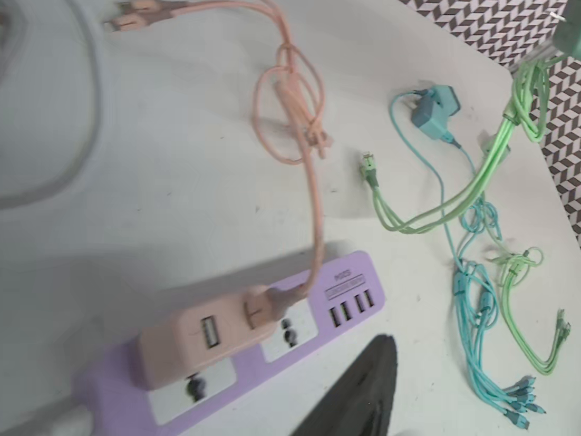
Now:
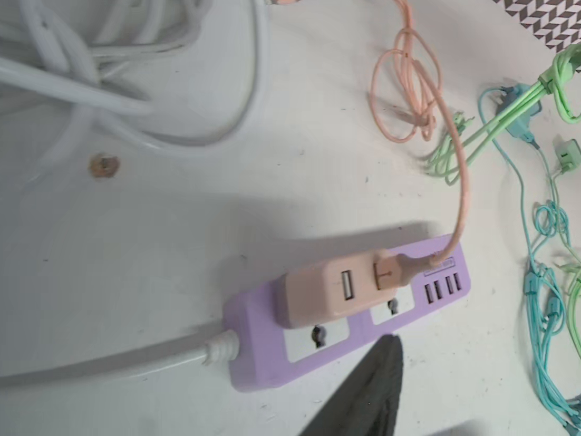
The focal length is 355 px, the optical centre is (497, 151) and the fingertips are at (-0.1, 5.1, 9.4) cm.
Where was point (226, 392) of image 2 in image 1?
out of view
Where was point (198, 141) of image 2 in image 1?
[21, 199]
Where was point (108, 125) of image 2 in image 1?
out of view
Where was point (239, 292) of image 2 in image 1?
[89, 361]
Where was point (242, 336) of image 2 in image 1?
[93, 410]
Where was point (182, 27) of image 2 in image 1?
out of view
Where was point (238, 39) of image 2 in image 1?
[69, 76]
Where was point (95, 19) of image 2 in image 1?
out of view
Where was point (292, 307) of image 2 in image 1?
[150, 367]
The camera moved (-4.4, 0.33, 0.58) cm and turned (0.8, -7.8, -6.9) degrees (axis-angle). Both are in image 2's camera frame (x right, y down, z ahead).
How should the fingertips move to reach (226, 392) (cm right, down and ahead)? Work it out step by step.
In image 1: out of view, so can't triangulate
Estimated depth ≈ 18.0 cm
Right of the camera ≈ -13.9 cm
Down from the camera ≈ 11.4 cm
From the fingertips = (right, down, depth) - fingertips = (-13.9, 11.4, 18.0) - (-0.1, 5.1, 9.4) = (-13.8, 6.3, 8.6) cm
Is that point where the fingertips would close? no
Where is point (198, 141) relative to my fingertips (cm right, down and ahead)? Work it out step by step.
In image 1: (21, 199)
Lens distortion: small
Without the rotation = (21, 199) rotated by (-0.8, 7.8, 6.9) degrees = (134, 150)
Parallax in x = 134 - 198 = -64 px
Pixels from centre = 134 - 497 = -363 px
Depth = (focal length * move right - pixels from centre * move ahead) / parallax = (355 * (-4.4) - (-363) * 0.58) / (-64) = (-1562 - (-210.54)) / (-64) = -1351.46 / (-64) = 21.1 cm
Right of the camera ≈ -18.0 cm
Down from the camera ≈ -0.5 cm
From the fingertips = (right, down, depth) - fingertips = (-18.0, -0.5, 21.1) - (-0.1, 5.1, 9.4) = (-17.9, -5.6, 11.7) cm
Is that point where the fingertips would close? no
